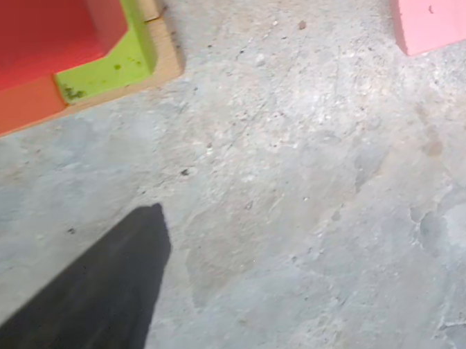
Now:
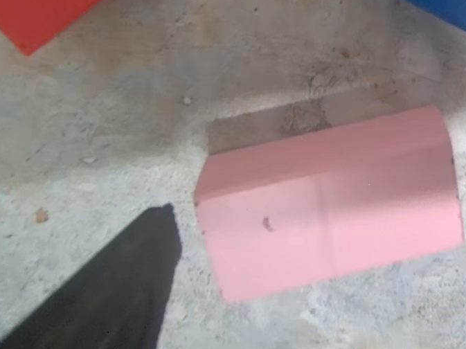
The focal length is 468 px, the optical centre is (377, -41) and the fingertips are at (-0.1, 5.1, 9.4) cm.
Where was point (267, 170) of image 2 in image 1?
out of view
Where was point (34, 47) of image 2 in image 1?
out of view
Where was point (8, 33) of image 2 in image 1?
out of view
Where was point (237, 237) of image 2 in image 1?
[416, 17]
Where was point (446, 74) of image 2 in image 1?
out of view
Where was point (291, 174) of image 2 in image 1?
out of view
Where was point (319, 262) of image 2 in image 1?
[454, 30]
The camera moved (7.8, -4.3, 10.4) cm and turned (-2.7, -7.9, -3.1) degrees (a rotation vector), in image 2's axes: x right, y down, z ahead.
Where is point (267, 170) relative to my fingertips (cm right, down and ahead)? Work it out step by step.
Match in image 1: out of view, so can't triangulate
Depth ≈ 10.5 cm
Right of the camera ≈ -2.5 cm
Down from the camera ≈ 4.4 cm
From the fingertips = (right, down, depth) - fingertips = (-2.5, 4.4, 10.5) - (-0.1, 5.1, 9.4) = (-2.4, -0.7, 1.1) cm
If I closed now, would that point be between the fingertips? maybe
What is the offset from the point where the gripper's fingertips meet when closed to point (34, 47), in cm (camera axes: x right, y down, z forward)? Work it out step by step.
Match in image 1: out of view, so can't triangulate
Depth ≈ 9.2 cm
Right of the camera = (x - centre x) × depth / focal length = (34 - 377) × 9.2 / 468 = -6.7 cm
Down from the camera = (y - centre y) × depth / focal length = (47 - (-41)) × 9.2 / 468 = 1.7 cm
From the fingertips = (right, down, depth) - fingertips = (-6.7, 1.7, 9.2) - (-0.1, 5.1, 9.4) = (-6.6, -3.4, -0.2) cm
If I closed now, would that point be between the fingertips? no
